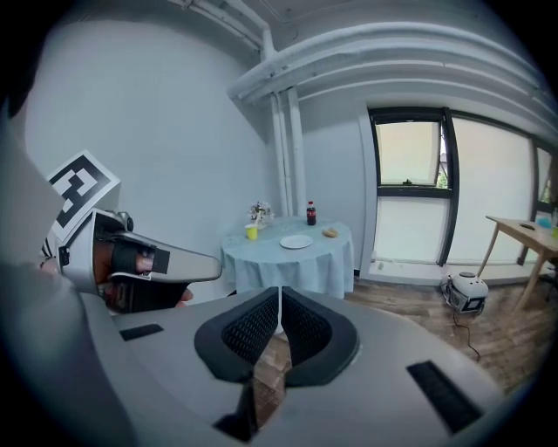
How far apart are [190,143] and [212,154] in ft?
0.64

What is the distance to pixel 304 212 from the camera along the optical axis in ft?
3.94

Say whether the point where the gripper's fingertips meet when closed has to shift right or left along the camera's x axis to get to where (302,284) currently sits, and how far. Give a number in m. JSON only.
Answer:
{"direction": "right", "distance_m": 0.092}

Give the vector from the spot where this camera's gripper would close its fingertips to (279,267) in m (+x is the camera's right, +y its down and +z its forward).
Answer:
(0.004, 0.109, 0.371)

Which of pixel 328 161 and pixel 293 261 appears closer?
pixel 293 261

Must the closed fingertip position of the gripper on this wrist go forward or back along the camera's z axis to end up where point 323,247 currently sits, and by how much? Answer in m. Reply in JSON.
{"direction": "forward", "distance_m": 0.439}

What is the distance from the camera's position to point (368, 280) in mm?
1197

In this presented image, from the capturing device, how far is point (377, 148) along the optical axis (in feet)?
3.44

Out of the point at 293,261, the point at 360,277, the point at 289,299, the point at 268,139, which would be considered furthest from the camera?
the point at 268,139

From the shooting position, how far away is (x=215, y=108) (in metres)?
0.86

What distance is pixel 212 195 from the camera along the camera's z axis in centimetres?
97.1

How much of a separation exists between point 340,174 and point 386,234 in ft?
2.87

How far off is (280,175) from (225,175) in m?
0.51

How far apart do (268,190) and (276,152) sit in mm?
451

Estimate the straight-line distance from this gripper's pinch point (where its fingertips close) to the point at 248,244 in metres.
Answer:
0.59

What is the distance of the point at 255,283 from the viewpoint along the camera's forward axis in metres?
0.53

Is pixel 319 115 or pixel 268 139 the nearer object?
pixel 319 115

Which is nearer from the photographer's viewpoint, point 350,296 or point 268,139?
point 350,296

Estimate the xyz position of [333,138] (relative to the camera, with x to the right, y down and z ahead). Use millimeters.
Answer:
(495, -797, 1055)

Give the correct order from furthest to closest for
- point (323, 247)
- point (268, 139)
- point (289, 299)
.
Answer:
point (268, 139) → point (323, 247) → point (289, 299)

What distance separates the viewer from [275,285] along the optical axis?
0.49 meters

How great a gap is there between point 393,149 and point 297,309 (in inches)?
70.50

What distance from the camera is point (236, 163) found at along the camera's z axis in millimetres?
1135

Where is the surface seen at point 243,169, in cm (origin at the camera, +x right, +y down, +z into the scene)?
(-35.6, -52.8, 120.8)

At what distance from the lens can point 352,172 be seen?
106.0cm

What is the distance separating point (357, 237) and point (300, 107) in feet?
4.79

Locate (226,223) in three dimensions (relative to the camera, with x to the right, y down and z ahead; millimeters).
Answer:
(-469, -1, 1098)
